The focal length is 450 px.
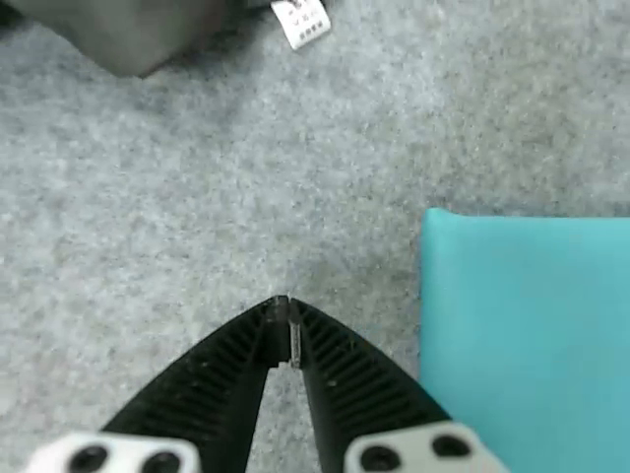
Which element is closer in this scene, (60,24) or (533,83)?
(60,24)

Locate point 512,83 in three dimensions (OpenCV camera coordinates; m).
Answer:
(0.065, -0.047, 0.141)

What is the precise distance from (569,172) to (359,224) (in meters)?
0.069

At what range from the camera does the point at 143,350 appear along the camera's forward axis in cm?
13.7

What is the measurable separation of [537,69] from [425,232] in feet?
0.204

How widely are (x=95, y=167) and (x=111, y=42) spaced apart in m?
0.042

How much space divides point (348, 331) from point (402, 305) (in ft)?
0.118

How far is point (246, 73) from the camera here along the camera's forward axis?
13.6cm

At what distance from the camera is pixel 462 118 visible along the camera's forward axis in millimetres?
141

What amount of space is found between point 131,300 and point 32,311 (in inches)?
1.15

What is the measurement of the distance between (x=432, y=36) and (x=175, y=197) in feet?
0.306

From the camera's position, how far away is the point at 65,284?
0.135 m

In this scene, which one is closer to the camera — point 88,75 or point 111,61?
point 111,61

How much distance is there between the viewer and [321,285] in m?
0.140

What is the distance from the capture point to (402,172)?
0.140 metres

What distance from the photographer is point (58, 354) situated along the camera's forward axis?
0.136m

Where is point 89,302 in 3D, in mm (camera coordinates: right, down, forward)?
(-65, 21, 136)

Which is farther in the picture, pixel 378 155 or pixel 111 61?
pixel 378 155

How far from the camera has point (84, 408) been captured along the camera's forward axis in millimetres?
137

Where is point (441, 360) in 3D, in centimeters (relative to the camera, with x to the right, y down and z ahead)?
(4.3, 4.0, 14.0)

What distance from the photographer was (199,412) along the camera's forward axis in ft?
0.284
